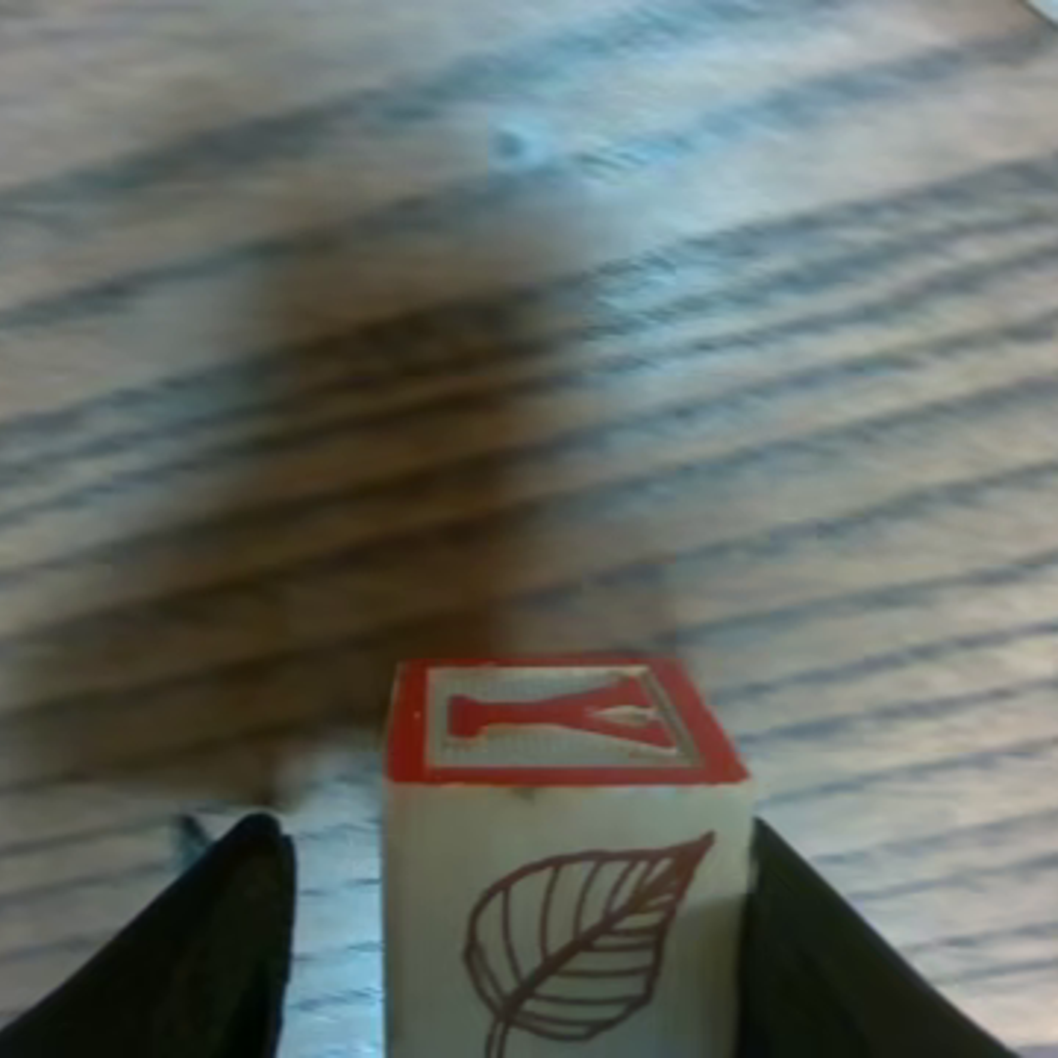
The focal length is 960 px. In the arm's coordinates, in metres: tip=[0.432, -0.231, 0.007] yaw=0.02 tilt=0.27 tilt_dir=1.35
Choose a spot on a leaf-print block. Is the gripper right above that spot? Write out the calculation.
Leaf-print block: pixel (568, 803)
Spot straight below the gripper: (481, 868)
Error right in the picture ≈ 0.005 m
Error up in the picture ≈ 0.017 m
Picture right, in the arm's axes = (cos(yaw), sin(yaw)) = (cos(0.02), sin(0.02)) = (1.000, 0.020)
Picture up, in the arm's axes = (-sin(yaw), cos(yaw)) = (-0.020, 1.000)
Move = error right × picture right + error up × picture up = 0.005 × (1.000, 0.020) + 0.017 × (-0.020, 1.000) = (0.005, 0.017) m
New position = tip + move = (0.432, -0.231) + (0.005, 0.017) = (0.437, -0.214) m
Length of the move = √(0.005² + 0.017²) = 0.018 m
Lined up (within 0.02 m)? 0.018 < 0.02, so yes
